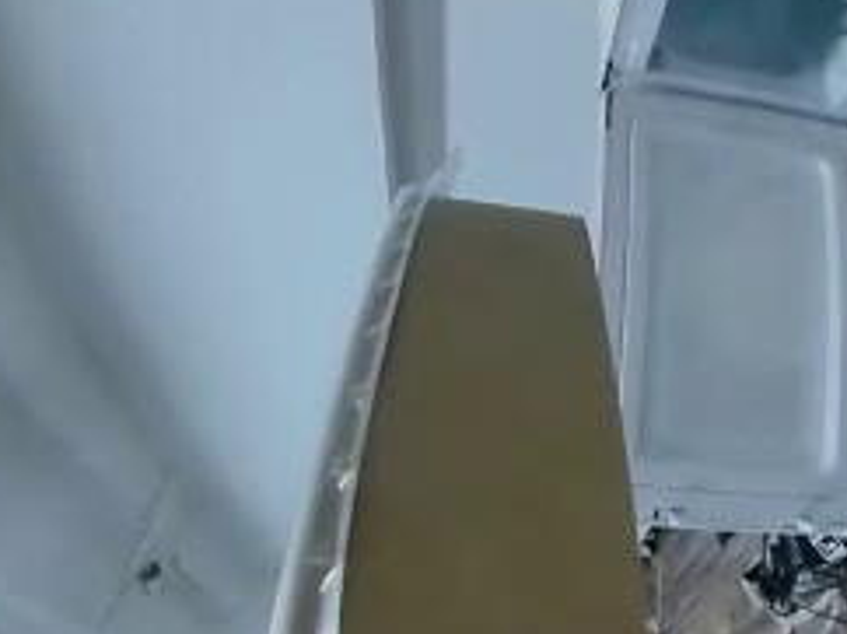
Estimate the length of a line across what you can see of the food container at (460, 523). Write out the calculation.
Actual size ≈ 6.2 cm
Edges: (295, 542), (635, 542)
Apparent size = 635 − 295 = 340 px
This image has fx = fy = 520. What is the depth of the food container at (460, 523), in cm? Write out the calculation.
Distance = focal length × actual size / apparent size = 520 × 6.2 / 340 = 9.5 cm
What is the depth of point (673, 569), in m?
2.822
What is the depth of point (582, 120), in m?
1.453
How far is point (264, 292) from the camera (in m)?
1.929
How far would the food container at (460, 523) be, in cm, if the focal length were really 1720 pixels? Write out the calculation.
Distance = focal length × actual size / apparent size = 1720 × 6.2 / 340 = 31.4 cm
